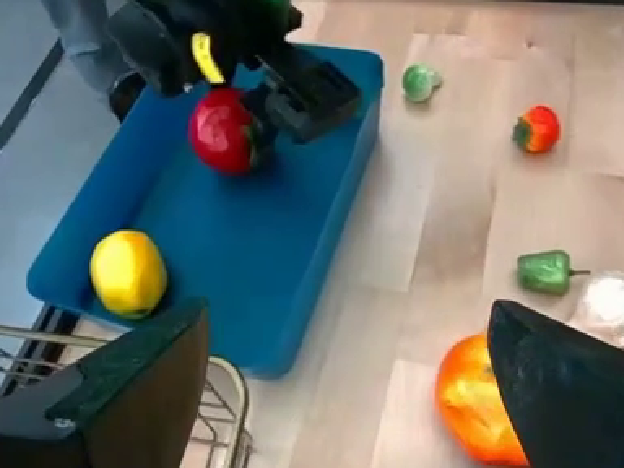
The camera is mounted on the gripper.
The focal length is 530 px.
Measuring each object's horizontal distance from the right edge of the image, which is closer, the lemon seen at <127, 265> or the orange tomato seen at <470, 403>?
the orange tomato
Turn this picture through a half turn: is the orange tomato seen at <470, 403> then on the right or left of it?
left
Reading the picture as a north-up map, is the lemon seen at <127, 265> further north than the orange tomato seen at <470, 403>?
yes
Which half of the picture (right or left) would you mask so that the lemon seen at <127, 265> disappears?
left
